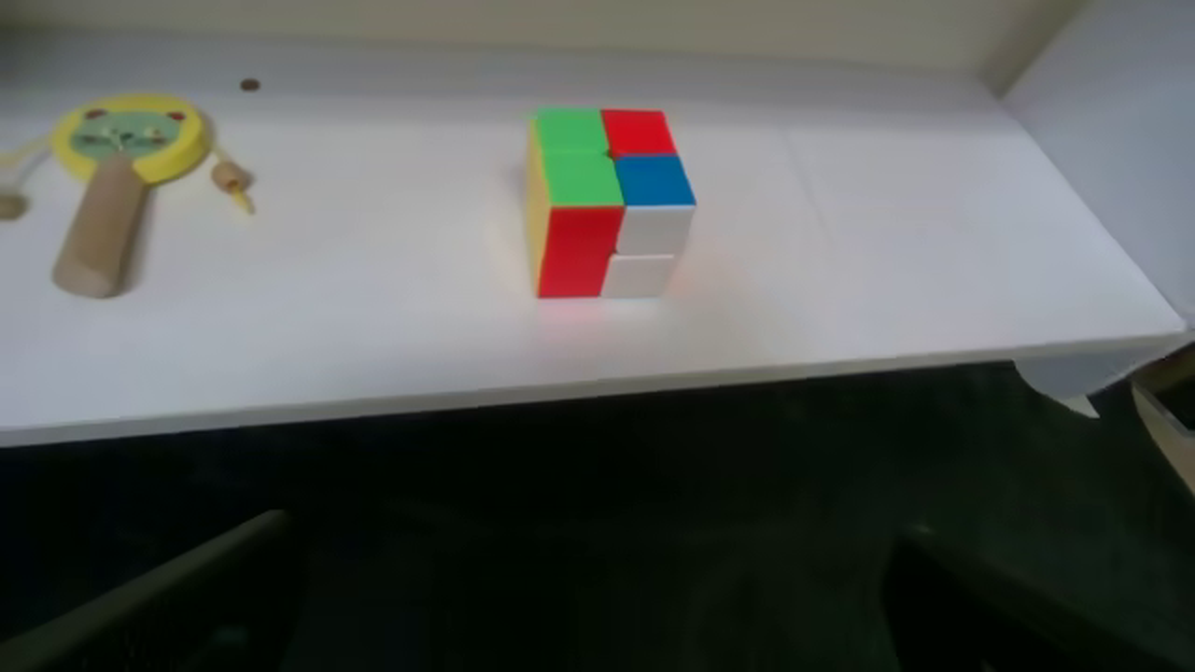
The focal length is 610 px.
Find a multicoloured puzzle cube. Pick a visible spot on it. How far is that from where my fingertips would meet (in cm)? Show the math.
Where the fingertips would meet: at (596, 530), depth ≈ 9.9 cm
Multicoloured puzzle cube: at (611, 204), depth ≈ 19.9 cm
Forward = object depth - fingertip depth = 19.9 - 9.9 = 10.0 cm
Right of the fingertips ≈ 0.5 cm
Down from the fingertips ≈ -7.5 cm
Distance = sqrt(forward^2 + right^2 + down^2) = sqrt(10.0^2 + 0.5^2 + (-7.5)^2) = 12.5 cm
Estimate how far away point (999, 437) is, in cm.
34.3
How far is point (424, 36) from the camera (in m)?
0.307
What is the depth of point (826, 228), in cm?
28.5
